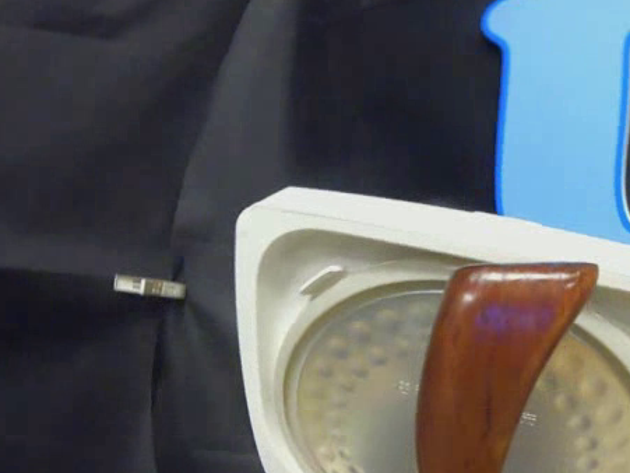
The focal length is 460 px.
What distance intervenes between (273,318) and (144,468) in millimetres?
512

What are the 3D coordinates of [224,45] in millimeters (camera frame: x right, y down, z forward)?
(-170, -347, 670)

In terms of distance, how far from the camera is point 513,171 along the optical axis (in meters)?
0.299

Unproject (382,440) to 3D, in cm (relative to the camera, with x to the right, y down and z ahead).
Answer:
(2.4, 9.9, 17.4)

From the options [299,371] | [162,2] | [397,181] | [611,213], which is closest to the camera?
[299,371]

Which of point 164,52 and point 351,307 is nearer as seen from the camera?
point 351,307

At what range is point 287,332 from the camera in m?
0.187

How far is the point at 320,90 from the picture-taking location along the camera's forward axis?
0.511 metres

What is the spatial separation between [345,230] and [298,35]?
20.18 inches

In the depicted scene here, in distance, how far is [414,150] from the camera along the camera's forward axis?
1.275 ft

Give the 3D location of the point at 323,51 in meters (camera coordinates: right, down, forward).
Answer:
(-0.005, -0.256, 0.514)

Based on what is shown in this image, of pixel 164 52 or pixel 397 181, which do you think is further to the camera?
pixel 164 52

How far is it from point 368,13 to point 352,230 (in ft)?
1.339

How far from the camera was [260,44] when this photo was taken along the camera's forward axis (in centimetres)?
63.0

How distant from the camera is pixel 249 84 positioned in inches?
24.88

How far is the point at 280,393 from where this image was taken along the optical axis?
0.195 metres

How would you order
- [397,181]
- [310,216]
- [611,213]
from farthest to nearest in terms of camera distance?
[397,181], [611,213], [310,216]

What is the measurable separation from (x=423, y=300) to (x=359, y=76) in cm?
37.2

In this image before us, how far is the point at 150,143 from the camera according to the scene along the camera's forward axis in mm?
631

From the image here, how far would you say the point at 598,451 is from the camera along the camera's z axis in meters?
0.121

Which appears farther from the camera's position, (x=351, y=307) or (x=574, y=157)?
(x=574, y=157)

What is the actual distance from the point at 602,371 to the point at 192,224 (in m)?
0.615

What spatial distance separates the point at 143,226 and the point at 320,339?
1.745 ft
